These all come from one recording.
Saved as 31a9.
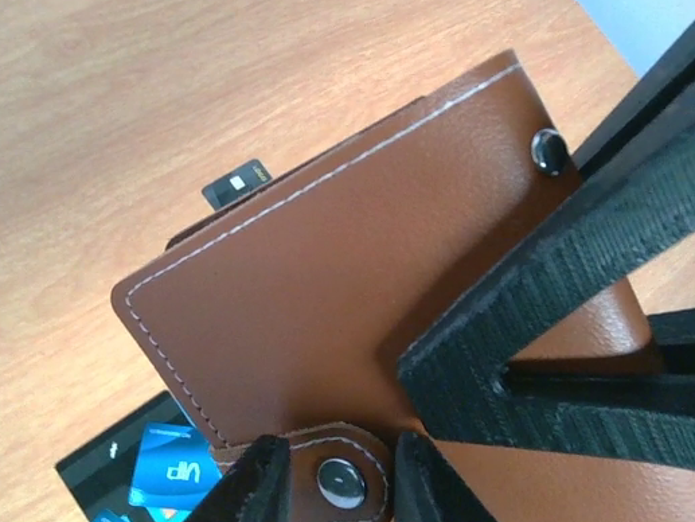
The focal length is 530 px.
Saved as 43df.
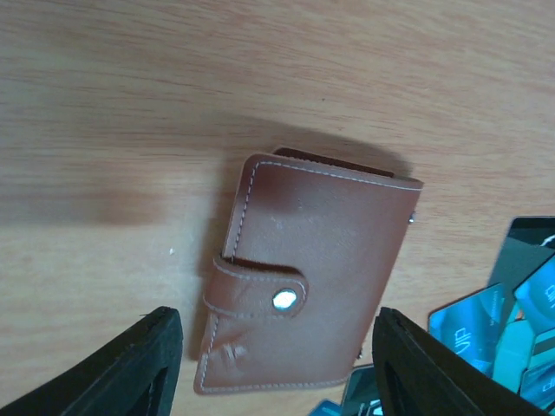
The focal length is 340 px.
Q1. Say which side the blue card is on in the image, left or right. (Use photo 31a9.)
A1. left

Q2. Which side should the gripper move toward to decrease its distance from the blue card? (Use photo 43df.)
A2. right

